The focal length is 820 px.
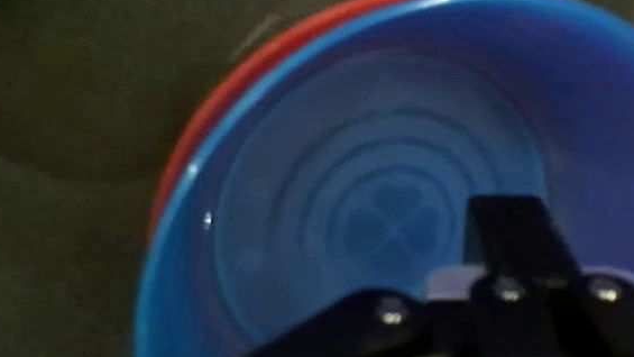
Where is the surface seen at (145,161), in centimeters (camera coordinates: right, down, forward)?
(-4.3, -0.4, 20.9)

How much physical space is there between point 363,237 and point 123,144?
0.064 metres

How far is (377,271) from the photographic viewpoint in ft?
0.686

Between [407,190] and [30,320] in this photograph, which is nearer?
[407,190]

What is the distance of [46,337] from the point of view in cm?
22.8

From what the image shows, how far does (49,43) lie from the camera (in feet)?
0.649

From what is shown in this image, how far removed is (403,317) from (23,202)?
13.0 centimetres

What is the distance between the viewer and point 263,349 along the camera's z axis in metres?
0.111

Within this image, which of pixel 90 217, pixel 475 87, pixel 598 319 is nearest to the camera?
pixel 598 319

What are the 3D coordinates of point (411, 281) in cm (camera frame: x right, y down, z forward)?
(2.4, 2.6, 21.1)

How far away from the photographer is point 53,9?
195mm

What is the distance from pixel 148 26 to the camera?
19.7cm

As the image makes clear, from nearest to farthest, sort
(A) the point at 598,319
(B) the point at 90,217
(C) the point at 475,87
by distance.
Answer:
(A) the point at 598,319
(C) the point at 475,87
(B) the point at 90,217

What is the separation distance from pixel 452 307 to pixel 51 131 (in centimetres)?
12.0

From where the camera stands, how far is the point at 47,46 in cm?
19.8

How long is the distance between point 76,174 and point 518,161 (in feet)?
0.363

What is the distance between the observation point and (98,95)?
20.3cm

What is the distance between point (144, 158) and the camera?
0.687 ft

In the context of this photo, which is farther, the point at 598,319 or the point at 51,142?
the point at 51,142

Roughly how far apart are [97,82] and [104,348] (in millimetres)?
75

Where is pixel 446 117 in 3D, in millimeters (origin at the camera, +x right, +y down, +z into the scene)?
(31, -15, 196)
